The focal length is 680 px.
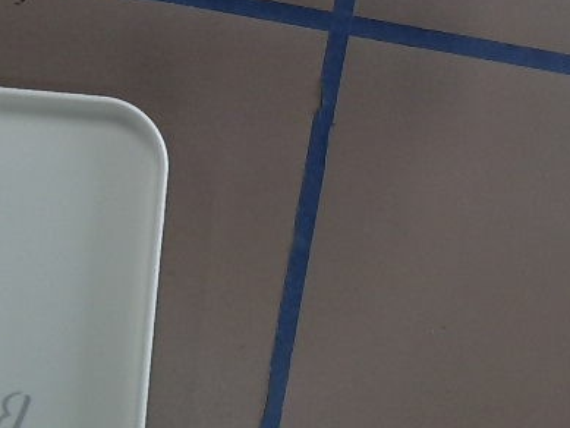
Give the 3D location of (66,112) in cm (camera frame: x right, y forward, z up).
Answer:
(-10.8, 32.8, 5.0)

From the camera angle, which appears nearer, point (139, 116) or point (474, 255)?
point (139, 116)

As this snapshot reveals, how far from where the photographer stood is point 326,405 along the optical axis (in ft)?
1.164

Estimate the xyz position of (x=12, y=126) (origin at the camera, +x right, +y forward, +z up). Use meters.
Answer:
(-0.136, 0.329, 0.043)

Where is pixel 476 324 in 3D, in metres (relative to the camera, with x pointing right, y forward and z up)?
(0.098, 0.359, -0.056)

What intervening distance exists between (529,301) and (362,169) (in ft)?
0.362

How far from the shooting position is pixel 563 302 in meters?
0.362

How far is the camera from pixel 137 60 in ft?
1.093

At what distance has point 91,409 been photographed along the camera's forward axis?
342mm

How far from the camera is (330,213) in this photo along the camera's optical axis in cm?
34.8

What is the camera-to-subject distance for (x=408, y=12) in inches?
13.55

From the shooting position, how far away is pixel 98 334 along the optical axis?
0.340m

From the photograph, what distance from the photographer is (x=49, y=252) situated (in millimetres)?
335

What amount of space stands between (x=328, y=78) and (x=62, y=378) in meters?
0.202

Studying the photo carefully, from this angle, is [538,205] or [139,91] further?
[538,205]

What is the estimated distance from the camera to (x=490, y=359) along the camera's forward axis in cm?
36.1

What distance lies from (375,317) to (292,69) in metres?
0.133

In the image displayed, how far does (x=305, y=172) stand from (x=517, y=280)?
0.405ft

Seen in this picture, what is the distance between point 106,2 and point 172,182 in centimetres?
9.7

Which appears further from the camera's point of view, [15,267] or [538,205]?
[538,205]

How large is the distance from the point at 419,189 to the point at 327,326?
0.276ft
